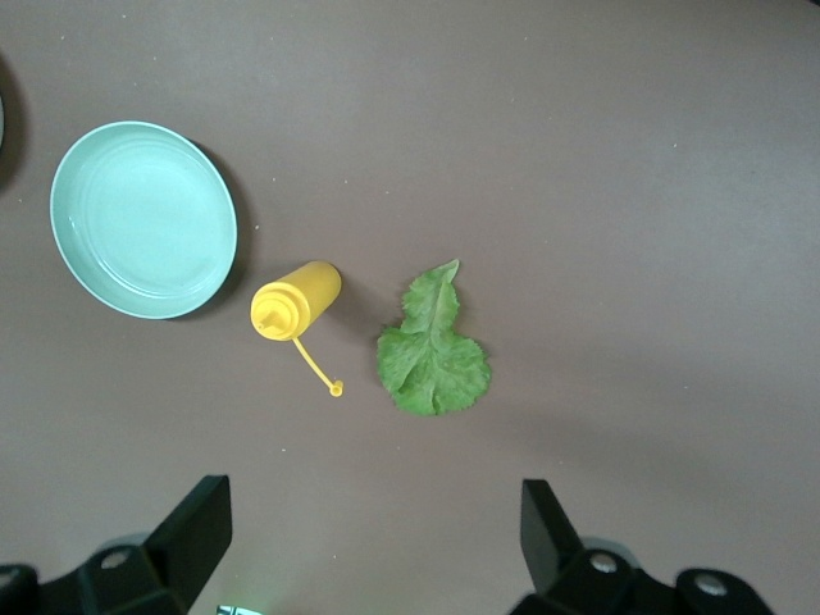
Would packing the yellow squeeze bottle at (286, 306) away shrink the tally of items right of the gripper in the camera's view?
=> no
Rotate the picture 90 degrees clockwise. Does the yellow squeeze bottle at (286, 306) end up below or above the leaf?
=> above
